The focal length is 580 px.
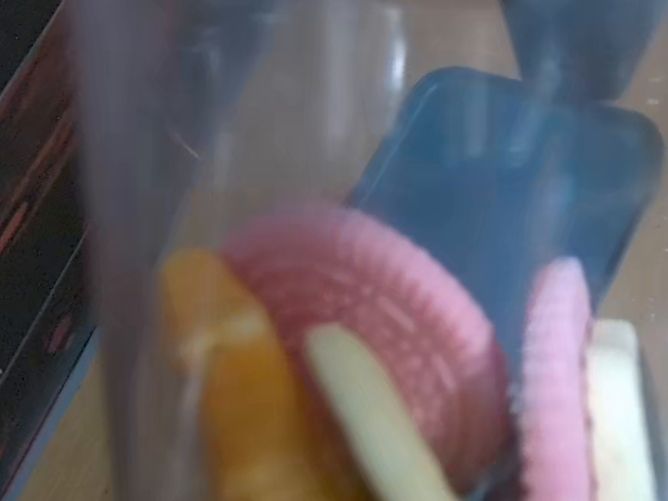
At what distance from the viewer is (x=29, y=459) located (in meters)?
0.525

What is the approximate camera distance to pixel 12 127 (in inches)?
19.44

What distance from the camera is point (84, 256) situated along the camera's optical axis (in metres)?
0.558

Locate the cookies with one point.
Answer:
(364, 303)

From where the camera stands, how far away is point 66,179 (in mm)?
533

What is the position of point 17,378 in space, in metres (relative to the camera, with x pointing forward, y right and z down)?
(0.535, -0.257, 0.102)

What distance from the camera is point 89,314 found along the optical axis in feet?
1.877

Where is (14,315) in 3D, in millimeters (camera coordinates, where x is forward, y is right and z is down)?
(522, -252, 52)

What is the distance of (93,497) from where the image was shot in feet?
1.568

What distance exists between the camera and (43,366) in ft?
1.799

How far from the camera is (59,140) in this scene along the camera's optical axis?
0.523m
